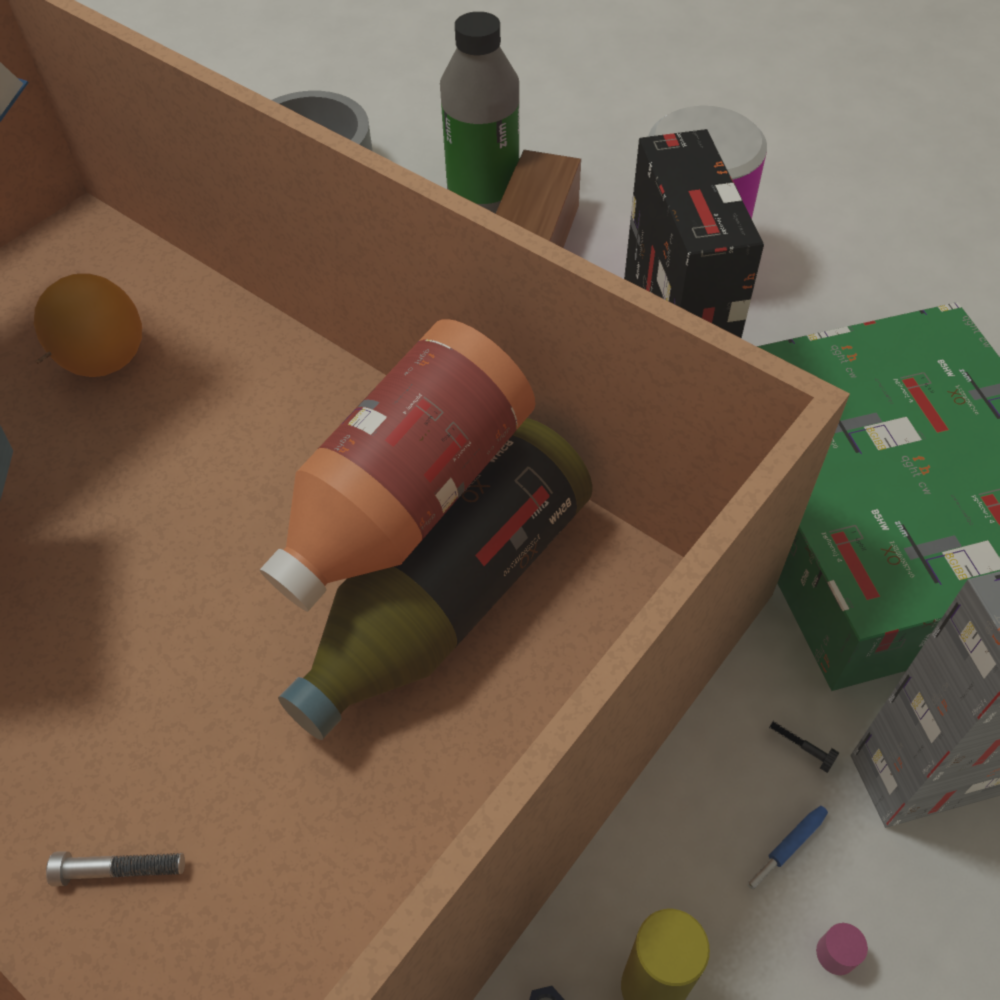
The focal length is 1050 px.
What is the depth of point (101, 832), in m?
0.512
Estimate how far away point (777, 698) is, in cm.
55.0
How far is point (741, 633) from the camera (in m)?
0.563
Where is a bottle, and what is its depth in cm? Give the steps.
Location: (480, 112)
Endpoints: (442, 112), (519, 112)
Span in pixels = 519 - 442 = 77 px
Actual span ~ 5.3 cm
Distance = focal length * actual span / span in pixels = 1050 * 5.3 / 77 = 72.3 cm
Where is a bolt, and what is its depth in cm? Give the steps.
Location: (110, 866)
Endpoints: (46, 869), (184, 859)
Span in pixels = sqrt((184 - 46)**2 + (869 - 859)**2) = 138 px
Actual span ~ 6.3 cm
Distance = focal length * actual span / span in pixels = 1050 * 6.3 / 138 = 47.9 cm
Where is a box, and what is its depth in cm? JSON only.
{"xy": [896, 488], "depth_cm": 55.7}
